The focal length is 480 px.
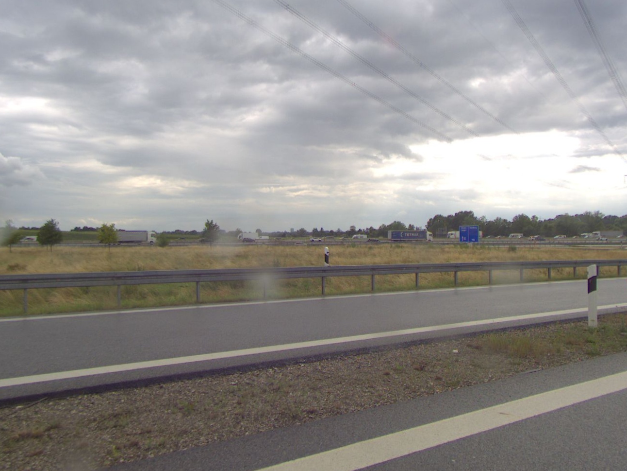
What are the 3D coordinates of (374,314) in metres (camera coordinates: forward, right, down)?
(9.16, 1.14, 1.43)

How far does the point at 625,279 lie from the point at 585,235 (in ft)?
2.87

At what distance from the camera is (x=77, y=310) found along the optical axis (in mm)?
9461

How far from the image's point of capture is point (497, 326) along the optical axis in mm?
7704

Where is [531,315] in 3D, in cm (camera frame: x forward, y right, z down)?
(903, 394, 139)

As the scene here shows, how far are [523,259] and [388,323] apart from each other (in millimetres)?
14550

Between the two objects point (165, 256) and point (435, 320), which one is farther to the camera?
point (165, 256)

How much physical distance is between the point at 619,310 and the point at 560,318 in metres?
0.93

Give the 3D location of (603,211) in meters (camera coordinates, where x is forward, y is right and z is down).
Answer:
(8.40, 4.84, -0.39)

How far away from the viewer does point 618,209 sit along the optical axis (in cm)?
822

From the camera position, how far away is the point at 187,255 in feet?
166

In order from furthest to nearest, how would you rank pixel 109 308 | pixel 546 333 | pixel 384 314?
pixel 109 308 > pixel 384 314 > pixel 546 333

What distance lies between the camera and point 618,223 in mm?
8291

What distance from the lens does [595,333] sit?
8.01 meters

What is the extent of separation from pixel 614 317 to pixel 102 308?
31.0 feet

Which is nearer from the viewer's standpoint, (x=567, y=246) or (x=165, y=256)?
(x=567, y=246)

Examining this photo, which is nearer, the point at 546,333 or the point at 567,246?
the point at 546,333

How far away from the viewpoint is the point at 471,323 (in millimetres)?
8227

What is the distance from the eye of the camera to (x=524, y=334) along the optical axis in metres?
7.27

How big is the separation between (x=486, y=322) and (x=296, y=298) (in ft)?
15.0

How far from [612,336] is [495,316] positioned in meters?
1.81

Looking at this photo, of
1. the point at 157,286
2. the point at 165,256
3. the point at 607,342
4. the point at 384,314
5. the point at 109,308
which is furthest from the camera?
the point at 165,256

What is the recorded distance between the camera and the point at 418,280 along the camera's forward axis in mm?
18018
